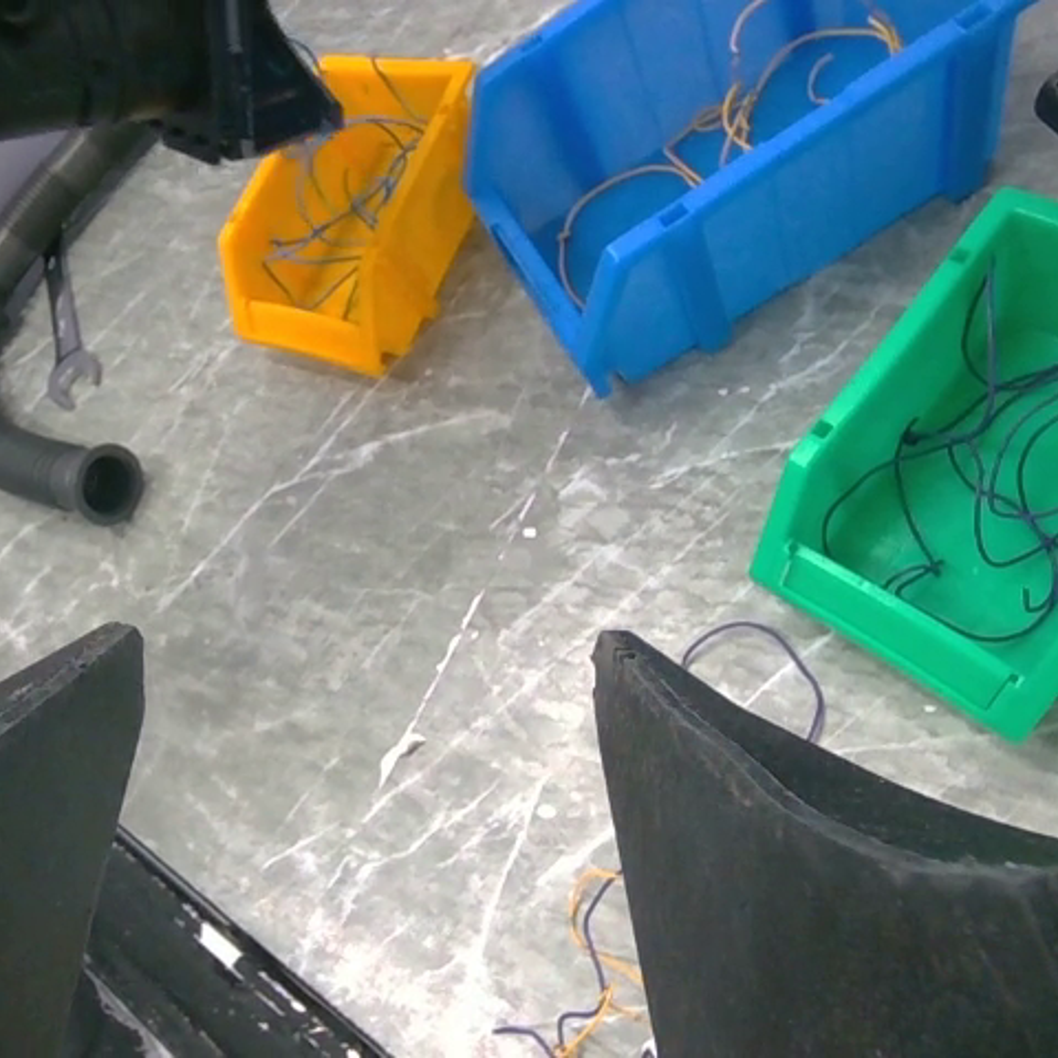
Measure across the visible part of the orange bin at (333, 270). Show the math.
Actual size: about 18.5 cm
Edge pixels: (297, 353), (412, 59)
Size in pixels = sqrt((412 - 297)^2 + (353 - 59)^2) = 316 px
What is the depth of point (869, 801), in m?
0.079
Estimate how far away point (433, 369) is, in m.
0.575
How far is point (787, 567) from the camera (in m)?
0.402
